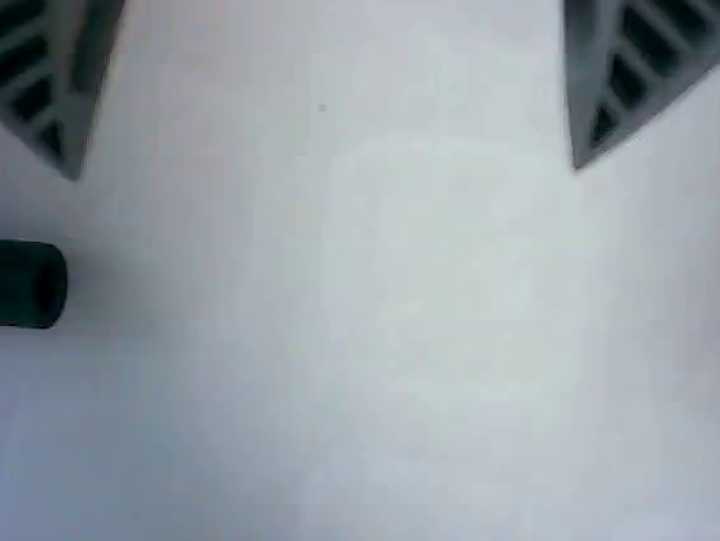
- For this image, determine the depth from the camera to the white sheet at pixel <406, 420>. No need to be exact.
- ~27 cm
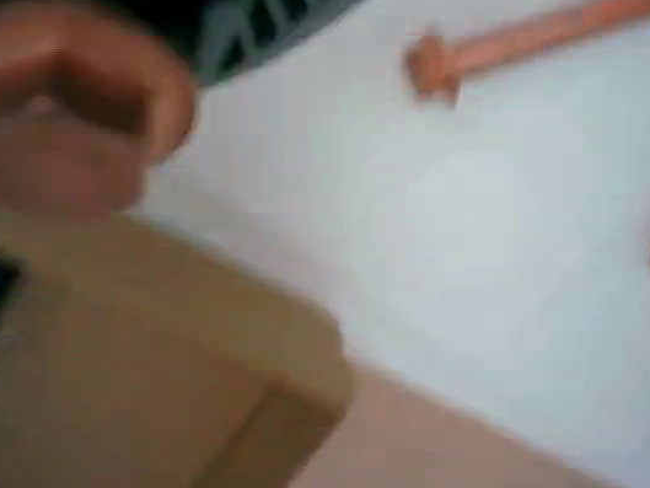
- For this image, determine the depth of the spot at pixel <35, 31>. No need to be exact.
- ~6 cm
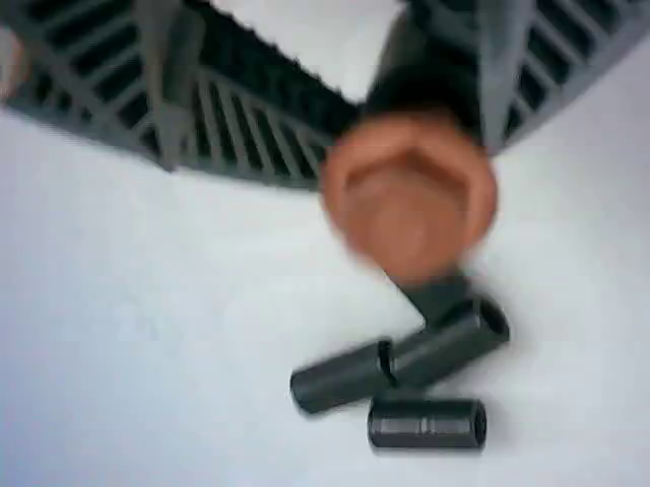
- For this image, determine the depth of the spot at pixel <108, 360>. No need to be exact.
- ~27 cm
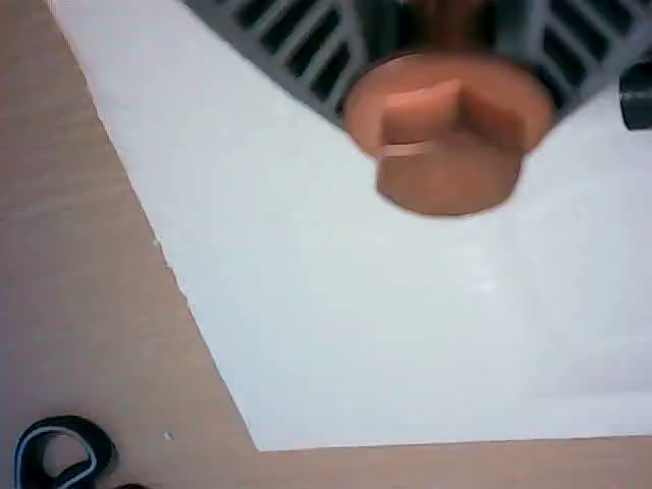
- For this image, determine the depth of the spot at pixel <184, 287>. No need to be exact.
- ~19 cm
